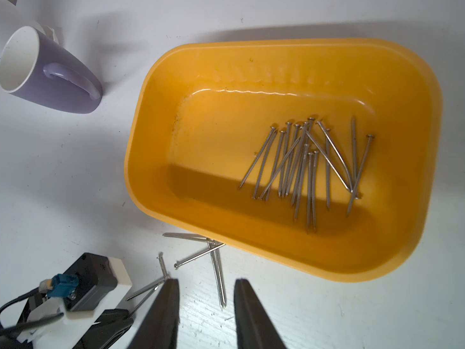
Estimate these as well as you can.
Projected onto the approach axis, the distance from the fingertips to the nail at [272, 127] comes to 163 mm.
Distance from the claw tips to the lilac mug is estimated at 289 mm.
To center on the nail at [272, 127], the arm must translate right.
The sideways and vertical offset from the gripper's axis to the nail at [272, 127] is 71 mm right and 20 mm up.
